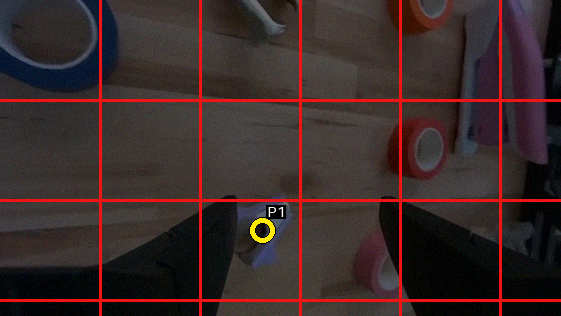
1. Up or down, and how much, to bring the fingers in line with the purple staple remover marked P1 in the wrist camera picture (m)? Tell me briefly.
0.071 m down in the wrist view.
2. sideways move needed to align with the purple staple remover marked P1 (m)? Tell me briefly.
0.026 m left, more or less.
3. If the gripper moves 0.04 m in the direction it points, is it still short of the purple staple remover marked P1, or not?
Yes
